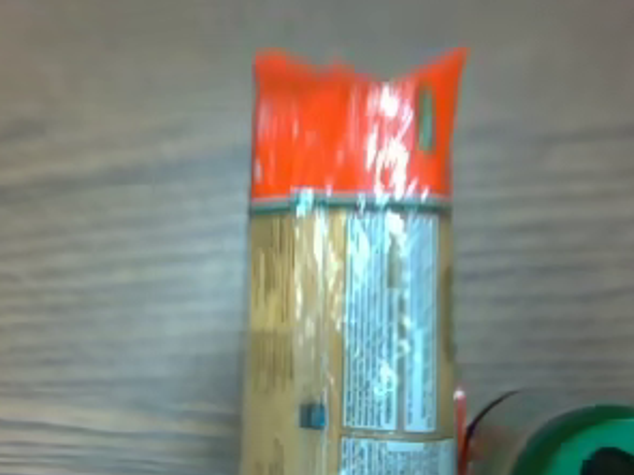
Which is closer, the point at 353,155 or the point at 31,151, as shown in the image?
the point at 353,155

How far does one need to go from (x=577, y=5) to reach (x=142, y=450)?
267 millimetres

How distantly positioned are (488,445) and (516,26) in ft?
0.58

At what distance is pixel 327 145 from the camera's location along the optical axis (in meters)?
0.26

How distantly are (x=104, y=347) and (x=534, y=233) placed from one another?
0.19 meters

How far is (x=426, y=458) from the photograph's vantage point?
0.24 metres

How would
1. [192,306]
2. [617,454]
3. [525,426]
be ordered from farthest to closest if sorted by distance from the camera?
[192,306]
[525,426]
[617,454]

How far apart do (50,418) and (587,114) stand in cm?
26.2

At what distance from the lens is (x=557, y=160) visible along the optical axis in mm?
306

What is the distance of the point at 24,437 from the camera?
28.3cm

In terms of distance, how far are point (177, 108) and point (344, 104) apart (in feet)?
0.28

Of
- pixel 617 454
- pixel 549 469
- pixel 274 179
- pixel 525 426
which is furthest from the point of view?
pixel 274 179

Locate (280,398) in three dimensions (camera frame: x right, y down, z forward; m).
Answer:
(-0.014, 0.059, 0.257)

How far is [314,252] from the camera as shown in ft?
0.84

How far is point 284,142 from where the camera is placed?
26.8 cm

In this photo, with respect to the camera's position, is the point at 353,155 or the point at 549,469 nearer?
the point at 549,469

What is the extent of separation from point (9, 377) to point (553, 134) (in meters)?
0.25

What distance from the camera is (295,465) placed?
252mm

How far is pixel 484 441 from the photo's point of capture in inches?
10.29

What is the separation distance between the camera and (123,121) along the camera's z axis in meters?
0.30

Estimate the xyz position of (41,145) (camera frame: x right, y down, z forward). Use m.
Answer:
(-0.123, -0.041, 0.299)

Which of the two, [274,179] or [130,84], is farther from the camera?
[130,84]

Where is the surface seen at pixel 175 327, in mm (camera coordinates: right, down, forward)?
(-60, 38, 291)
